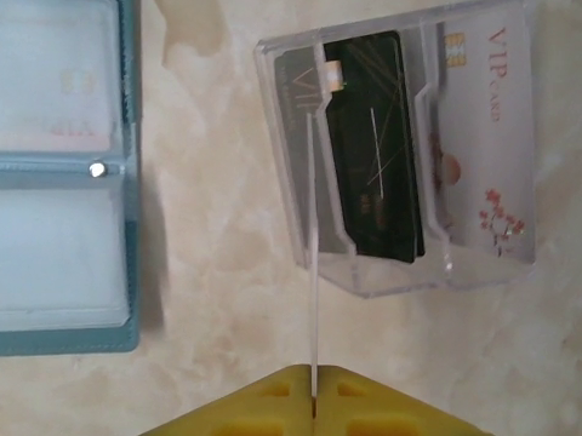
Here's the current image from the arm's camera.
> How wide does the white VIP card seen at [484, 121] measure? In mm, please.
~37 millimetres
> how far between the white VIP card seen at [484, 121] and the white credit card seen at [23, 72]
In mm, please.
~172 millimetres
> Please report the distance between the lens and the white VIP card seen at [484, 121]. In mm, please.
~170 millimetres
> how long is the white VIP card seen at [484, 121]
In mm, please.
~89 millimetres
